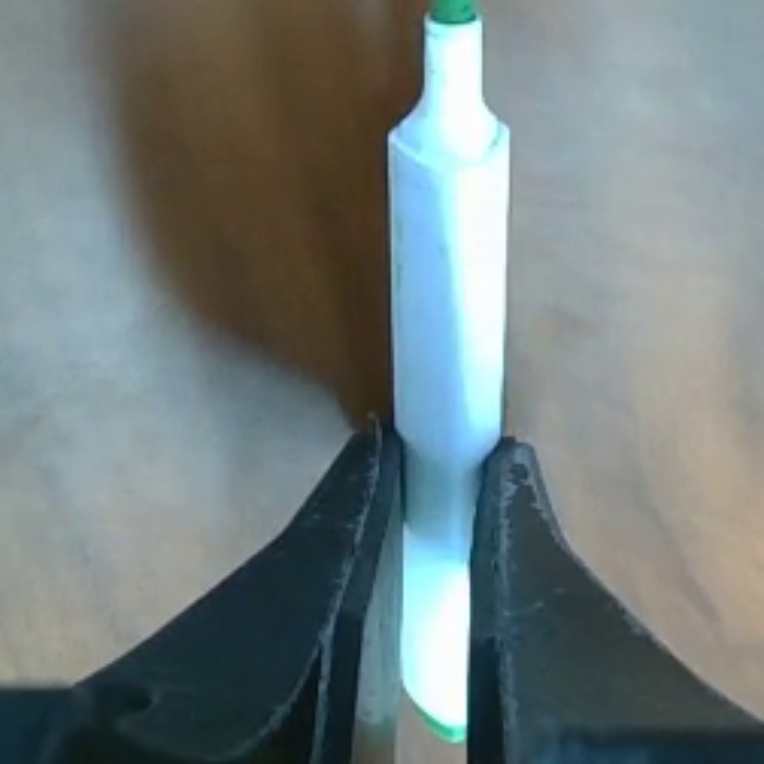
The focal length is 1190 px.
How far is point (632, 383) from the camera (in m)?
0.16
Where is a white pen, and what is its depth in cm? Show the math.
Pixel: (450, 144)
Endpoints: (392, 341), (504, 341)
Size in pixels = 504 - 392 = 112 px
Real size: about 1.2 cm
Depth = focal length * real size / size in pixels = 1190 * 1.2 / 112 = 12.8 cm
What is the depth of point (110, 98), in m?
0.13
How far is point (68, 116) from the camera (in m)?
0.13
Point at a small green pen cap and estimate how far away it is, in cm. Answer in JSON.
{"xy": [450, 7], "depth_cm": 11.4}
